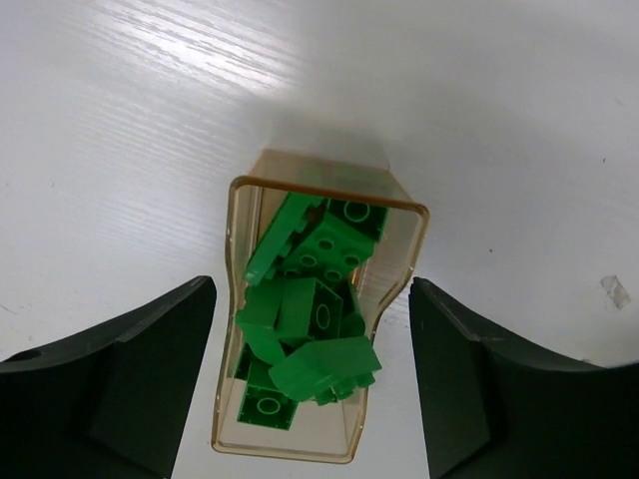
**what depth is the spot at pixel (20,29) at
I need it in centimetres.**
Along the camera's viewing axis, the spot at pixel (20,29) is 18.2 centimetres out.

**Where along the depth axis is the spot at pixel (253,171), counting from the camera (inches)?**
Looking through the camera, the spot at pixel (253,171) is about 7.8 inches away.

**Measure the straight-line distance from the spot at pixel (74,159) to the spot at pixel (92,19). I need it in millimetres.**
The distance from the spot at pixel (74,159) to the spot at pixel (92,19) is 71 millimetres.

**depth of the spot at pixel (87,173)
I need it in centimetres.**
The camera sees the spot at pixel (87,173) at a depth of 21.2 centimetres.

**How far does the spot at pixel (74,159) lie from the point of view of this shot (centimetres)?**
The spot at pixel (74,159) appears at a camera distance of 20.9 centimetres.

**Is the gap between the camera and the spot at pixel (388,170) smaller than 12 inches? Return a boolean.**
True

